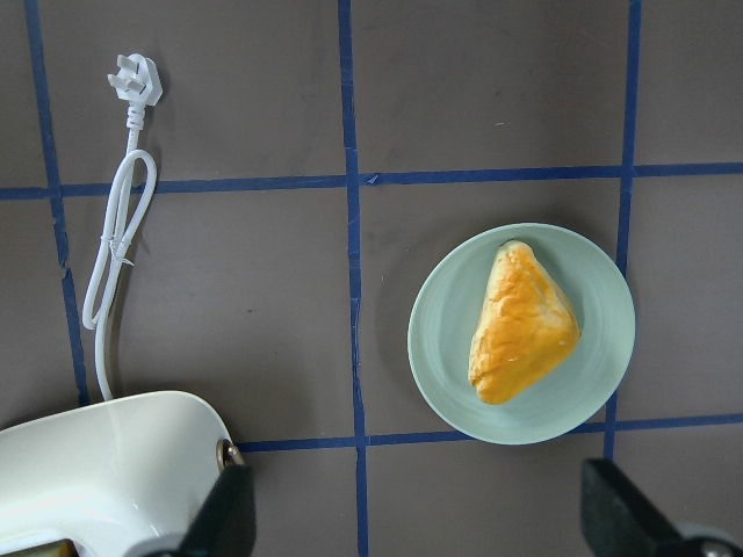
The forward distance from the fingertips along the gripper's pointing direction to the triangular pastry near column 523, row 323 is 27cm.
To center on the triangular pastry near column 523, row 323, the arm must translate right.
